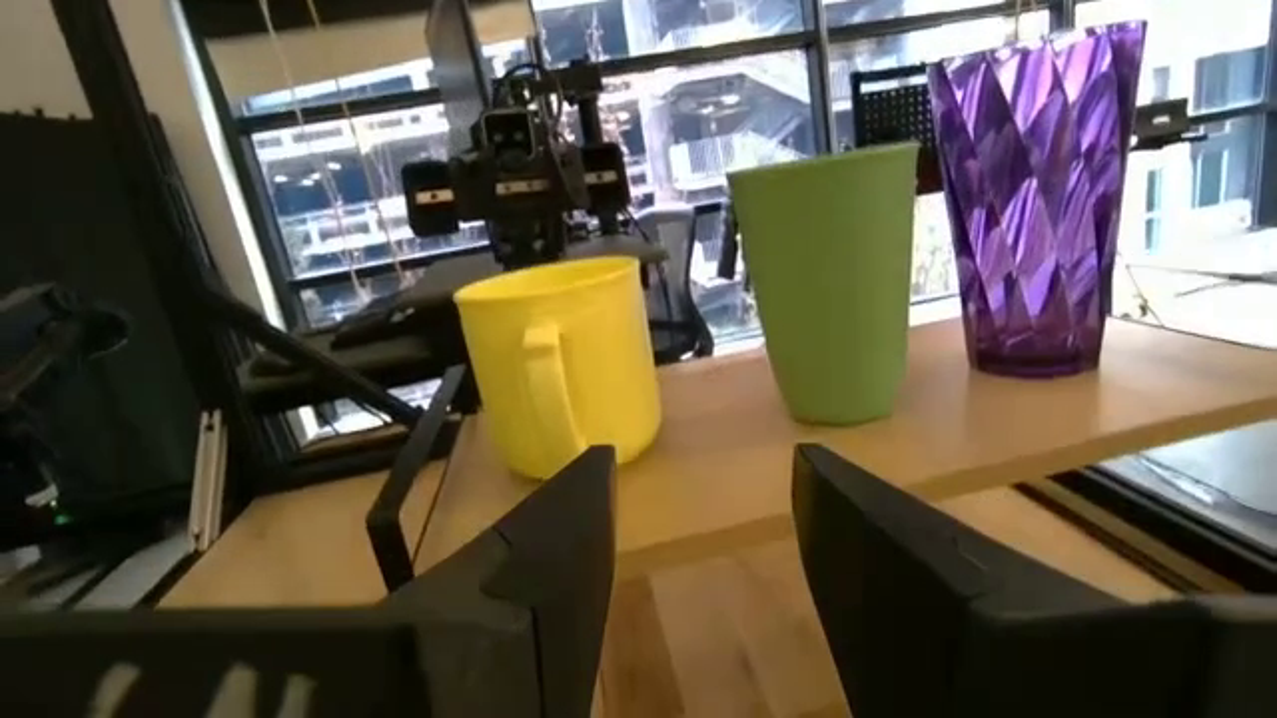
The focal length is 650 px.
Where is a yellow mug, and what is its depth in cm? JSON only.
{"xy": [555, 316], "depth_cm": 26.3}
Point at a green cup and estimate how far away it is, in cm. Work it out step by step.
Location: (827, 206)
Opposite edges: (758, 303), (908, 278)
Size in the image = √((908 − 758)² + (303 − 278)²) = 152 px
Physical size ≈ 6.8 cm
Depth = focal length × physical size ÷ size in the image = 650 × 6.8 ÷ 152 = 29.1 cm
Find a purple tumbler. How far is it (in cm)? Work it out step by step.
Location: (1034, 98)
Opposite edges: (1034, 42), (1082, 370)
Size in the image = √((1082 − 1034)² + (370 − 42)²) = 331 px
Physical size ≈ 15.8 cm
Depth = focal length × physical size ÷ size in the image = 650 × 15.8 ÷ 331 = 31.0 cm
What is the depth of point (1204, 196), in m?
4.241
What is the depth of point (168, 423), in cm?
261.2
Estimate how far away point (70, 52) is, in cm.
57.8
